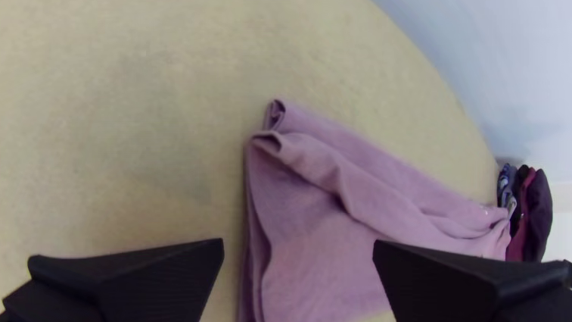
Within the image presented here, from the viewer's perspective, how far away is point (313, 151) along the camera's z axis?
154mm

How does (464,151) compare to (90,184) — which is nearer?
(90,184)

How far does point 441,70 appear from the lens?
394mm

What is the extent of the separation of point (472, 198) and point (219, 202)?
1.419 feet

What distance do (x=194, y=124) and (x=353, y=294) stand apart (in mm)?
155

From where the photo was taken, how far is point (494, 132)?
0.516 m

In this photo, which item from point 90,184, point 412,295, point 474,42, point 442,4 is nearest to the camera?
point 412,295

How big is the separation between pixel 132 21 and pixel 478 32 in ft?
1.420

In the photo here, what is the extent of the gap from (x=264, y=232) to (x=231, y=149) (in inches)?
1.96

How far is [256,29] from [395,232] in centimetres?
18.0

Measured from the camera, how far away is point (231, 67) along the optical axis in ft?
0.490

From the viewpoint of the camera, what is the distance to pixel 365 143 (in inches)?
7.68

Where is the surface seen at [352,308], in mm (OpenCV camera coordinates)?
(49, 109, 167)

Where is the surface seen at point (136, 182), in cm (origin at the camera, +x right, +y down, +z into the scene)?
(-7.4, 1.0, 11.3)

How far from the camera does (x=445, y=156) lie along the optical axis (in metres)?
0.306

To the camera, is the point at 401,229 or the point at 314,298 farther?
the point at 401,229

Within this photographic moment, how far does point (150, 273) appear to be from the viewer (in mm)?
57

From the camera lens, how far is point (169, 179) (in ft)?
0.403

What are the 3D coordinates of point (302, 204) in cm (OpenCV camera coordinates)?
(0.9, 2.6, 15.1)

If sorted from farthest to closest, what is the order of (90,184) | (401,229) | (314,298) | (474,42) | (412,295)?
(474,42) → (401,229) → (314,298) → (90,184) → (412,295)

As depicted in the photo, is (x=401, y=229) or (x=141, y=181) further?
(x=401, y=229)

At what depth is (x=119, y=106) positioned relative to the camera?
0.367 feet

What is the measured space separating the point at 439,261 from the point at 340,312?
0.430ft
